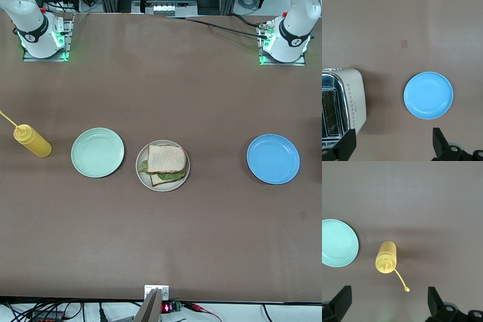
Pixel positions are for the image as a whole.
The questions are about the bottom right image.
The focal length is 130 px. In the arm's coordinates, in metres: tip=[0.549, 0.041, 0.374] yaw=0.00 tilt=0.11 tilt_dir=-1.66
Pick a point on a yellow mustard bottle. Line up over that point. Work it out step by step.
Yellow mustard bottle: pixel (386, 257)
Where the gripper would land: (397, 235)
Offset right in the picture ≈ -0.027 m
Offset up in the picture ≈ -0.037 m
Picture right, in the arm's axes = (cos(yaw), sin(yaw)) = (cos(0.00), sin(0.00)) = (1.000, 0.000)
Picture up, in the arm's axes = (-sin(yaw), cos(yaw)) = (0.000, 1.000)
Move = offset right * picture right + offset up * picture up = -0.027 * (1.000, 0.000) + (-0.037) * (0.000, 1.000) = (-0.027, -0.037) m
Target = tip + move = (0.549, 0.041) + (-0.027, -0.037) = (0.522, 0.004) m
Length of the move = sqrt((-0.027)^2 + (-0.037)^2) = 0.046 m
Lined up before the move (within 0.02 m)? 0.046 >= 0.02, so no
